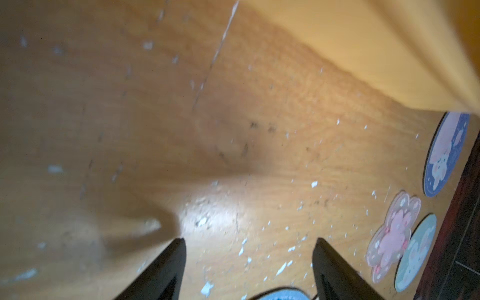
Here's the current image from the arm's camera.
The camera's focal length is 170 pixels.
> What's the approach distance from the fingertips to the pink blossom coaster at pixel [389, 244], in centimeters? Roughly is fine.
12 cm
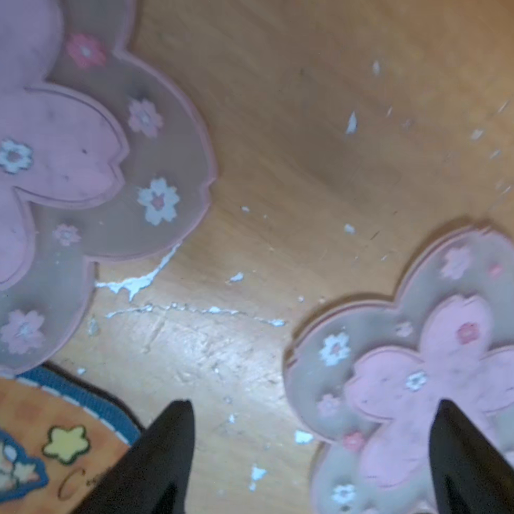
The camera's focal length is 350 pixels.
> What's the approach distance from the fingertips to the pink blossom coaster at pixel [458, 342], in centimeters? Roughly is fine.
6 cm
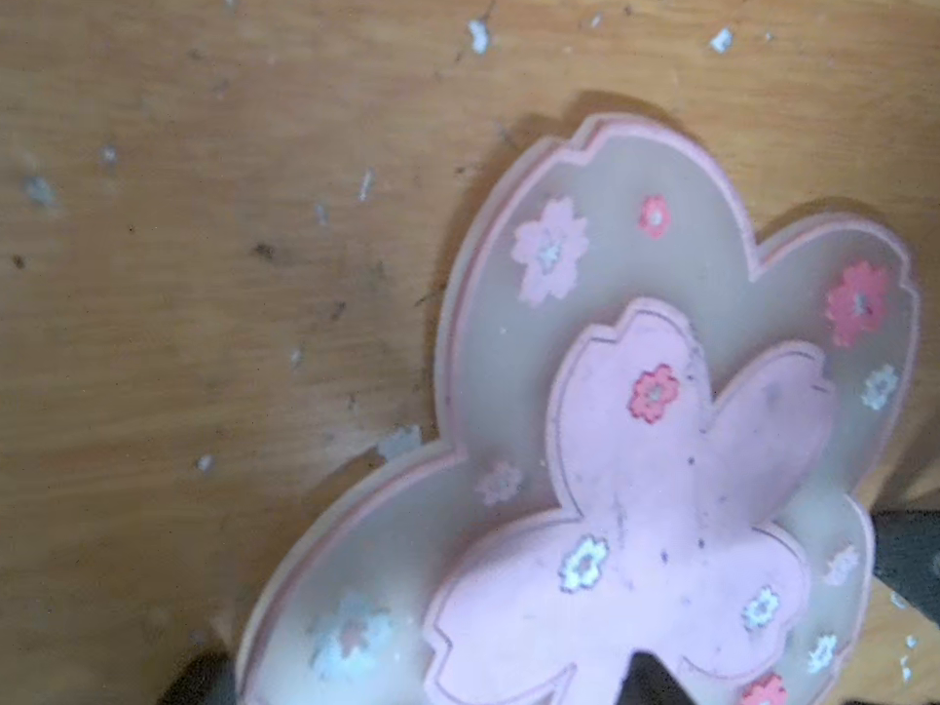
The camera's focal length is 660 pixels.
> What's the approach distance from the fingertips to the pink blossom coaster at pixel [673, 372], in centimeters? Roughly is fine.
4 cm
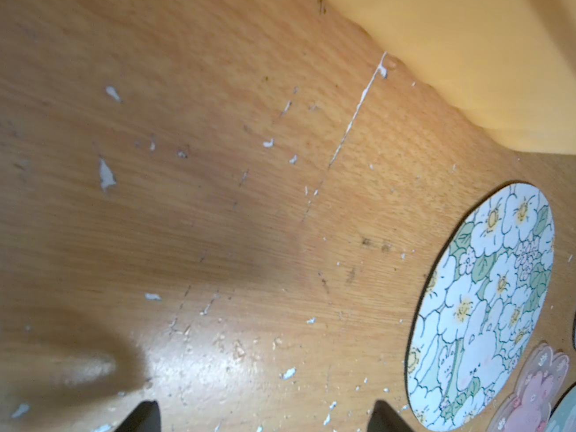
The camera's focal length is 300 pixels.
> What's the approach distance from the fingertips to the floral coaster at pixel [487, 286], in centimeters? Roughly is fine.
12 cm
